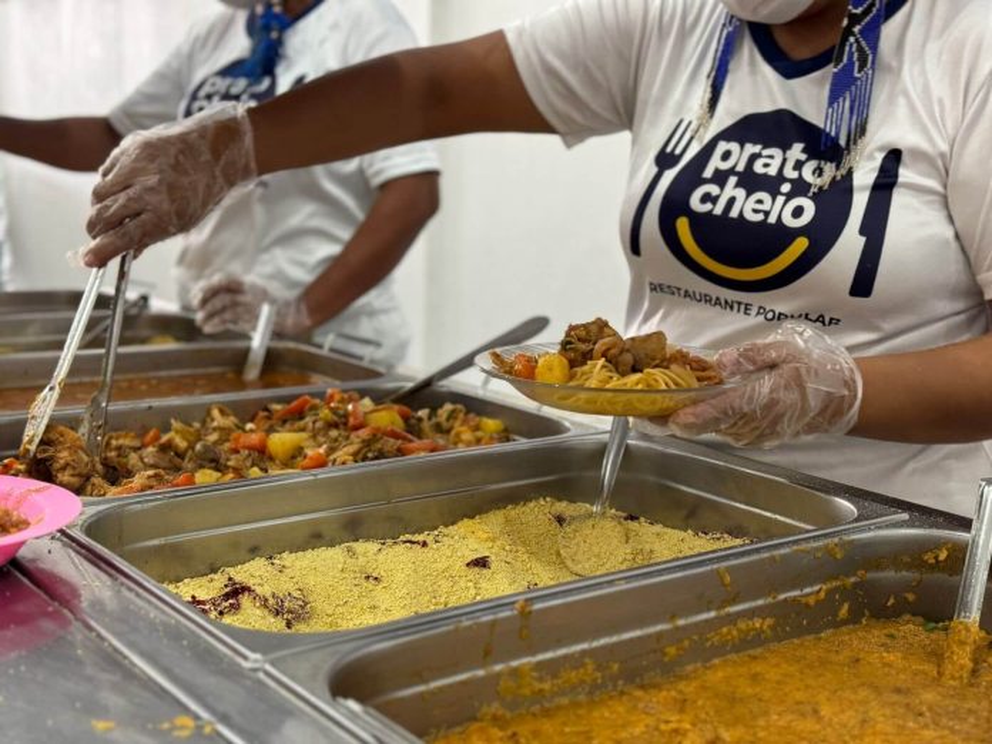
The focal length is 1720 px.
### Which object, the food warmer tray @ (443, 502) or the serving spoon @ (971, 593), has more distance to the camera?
the food warmer tray

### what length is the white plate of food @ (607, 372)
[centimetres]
18.6 cm

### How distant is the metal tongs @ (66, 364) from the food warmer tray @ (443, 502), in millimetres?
308 mm

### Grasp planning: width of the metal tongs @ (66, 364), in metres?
0.044 m

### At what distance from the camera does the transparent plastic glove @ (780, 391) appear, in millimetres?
1207 mm

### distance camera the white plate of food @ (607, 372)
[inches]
46.8 in

